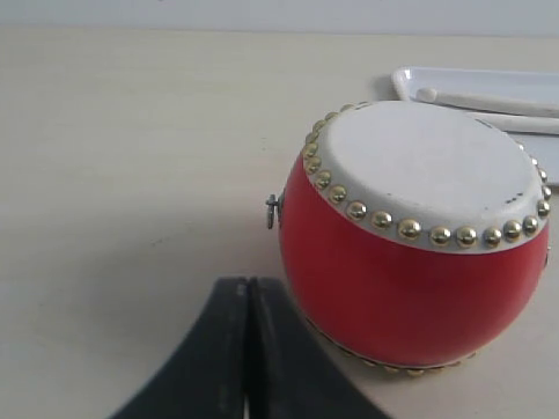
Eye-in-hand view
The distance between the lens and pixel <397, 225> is 250 millimetres.
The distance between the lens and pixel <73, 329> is 318 millimetres.
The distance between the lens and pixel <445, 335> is 269 millimetres.
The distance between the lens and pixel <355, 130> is 294 millimetres.
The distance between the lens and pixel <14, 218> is 385 millimetres.
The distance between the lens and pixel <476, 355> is 331 millimetres.
